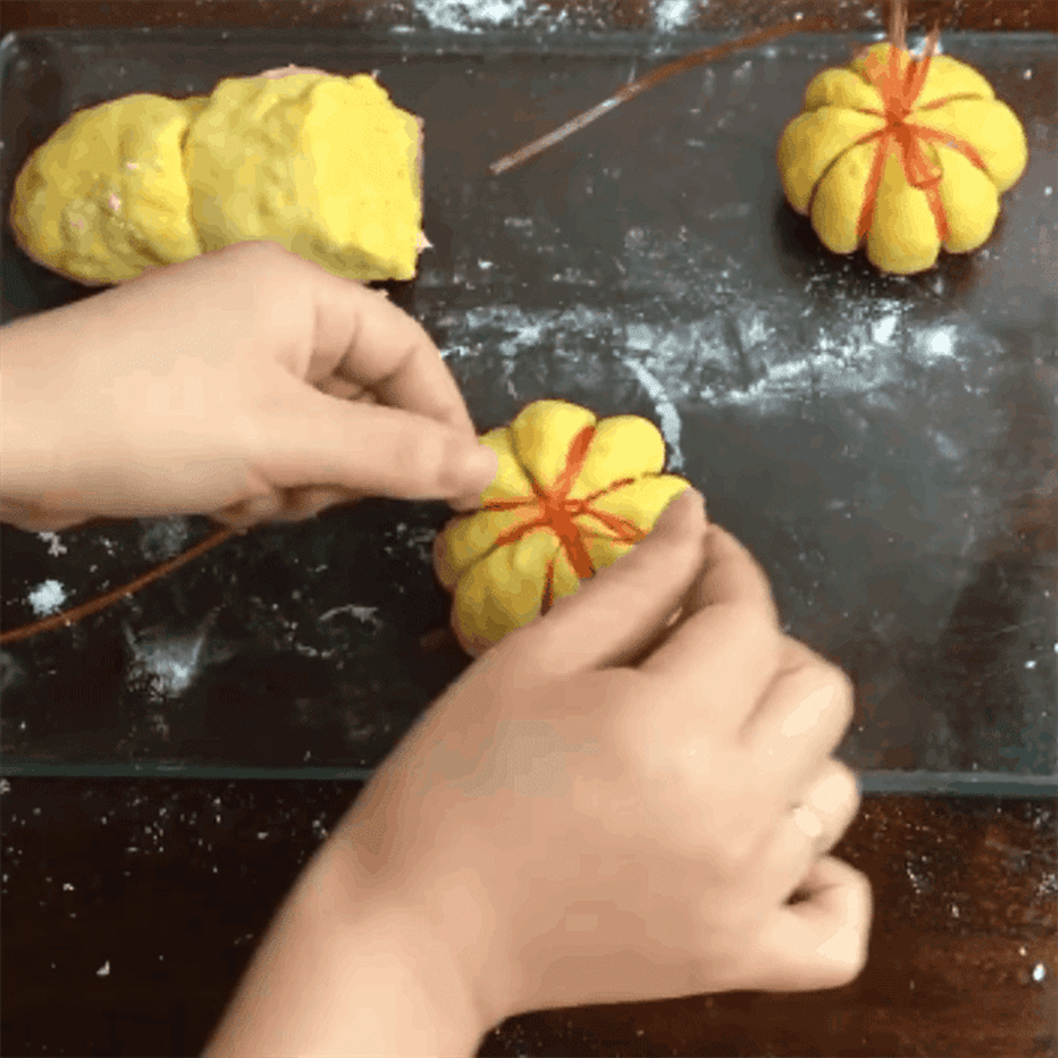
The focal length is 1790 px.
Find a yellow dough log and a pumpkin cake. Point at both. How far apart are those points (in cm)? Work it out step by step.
Yellow dough log: pixel (229, 177), depth ~ 44.2 cm
Pumpkin cake: pixel (902, 156), depth ~ 44.6 cm
Offset across the image ~ 16.8 cm
Depth offset = 44.6 - 44.2 = 0.4 cm
Straight-line distance = sqrt(offset across the image**2 + depth offset**2) = sqrt(16.8**2 + 0.4**2) = 16.8 cm
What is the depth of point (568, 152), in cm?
47.6
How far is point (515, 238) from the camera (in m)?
0.470
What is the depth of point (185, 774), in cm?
44.5
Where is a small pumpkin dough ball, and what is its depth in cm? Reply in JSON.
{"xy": [550, 515], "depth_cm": 43.5}
